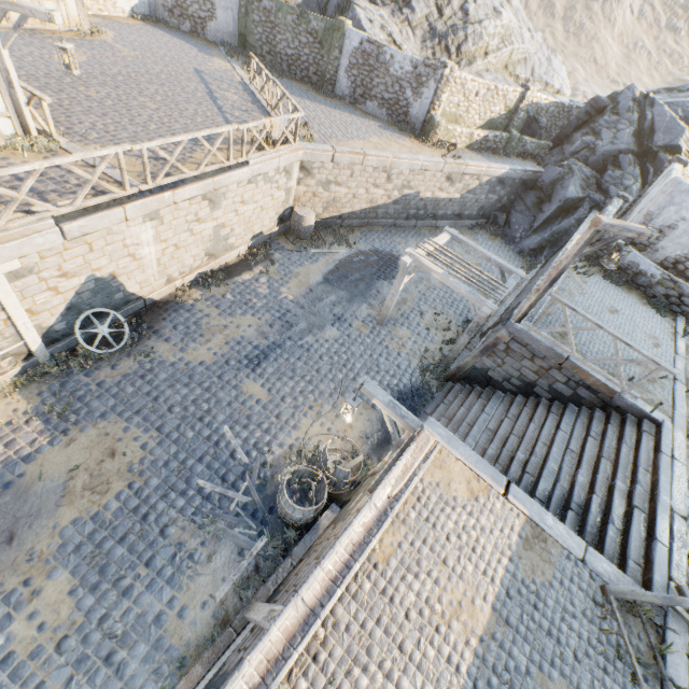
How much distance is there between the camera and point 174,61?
54.1 ft

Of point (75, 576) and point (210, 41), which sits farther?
point (210, 41)

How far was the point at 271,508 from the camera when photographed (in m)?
7.73

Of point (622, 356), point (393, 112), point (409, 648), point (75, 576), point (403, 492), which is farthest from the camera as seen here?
point (393, 112)

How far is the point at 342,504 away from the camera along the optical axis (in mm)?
7984

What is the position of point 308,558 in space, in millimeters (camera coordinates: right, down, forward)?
(-666, 3947, 6363)

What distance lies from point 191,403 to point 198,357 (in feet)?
4.90

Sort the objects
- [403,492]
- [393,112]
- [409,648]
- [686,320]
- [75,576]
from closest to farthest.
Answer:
[409,648], [403,492], [75,576], [686,320], [393,112]

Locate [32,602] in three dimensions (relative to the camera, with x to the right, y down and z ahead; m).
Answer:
(-5.28, 4.37, 5.84)

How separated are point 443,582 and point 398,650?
0.99 metres

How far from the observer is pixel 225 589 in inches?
259

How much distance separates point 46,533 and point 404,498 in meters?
6.73

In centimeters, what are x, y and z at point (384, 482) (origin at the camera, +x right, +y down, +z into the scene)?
(62, 212, 527)

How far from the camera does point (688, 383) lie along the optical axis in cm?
934

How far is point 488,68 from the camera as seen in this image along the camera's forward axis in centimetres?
2259

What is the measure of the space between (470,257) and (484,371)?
9.61m

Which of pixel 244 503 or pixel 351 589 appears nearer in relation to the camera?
pixel 351 589

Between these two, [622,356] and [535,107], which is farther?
[535,107]

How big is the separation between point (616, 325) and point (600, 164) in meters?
13.3

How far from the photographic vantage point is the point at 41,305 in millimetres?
7836

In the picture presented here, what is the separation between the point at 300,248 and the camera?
14.5 meters

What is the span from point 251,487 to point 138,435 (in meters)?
2.92

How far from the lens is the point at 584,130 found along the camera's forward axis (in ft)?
65.3
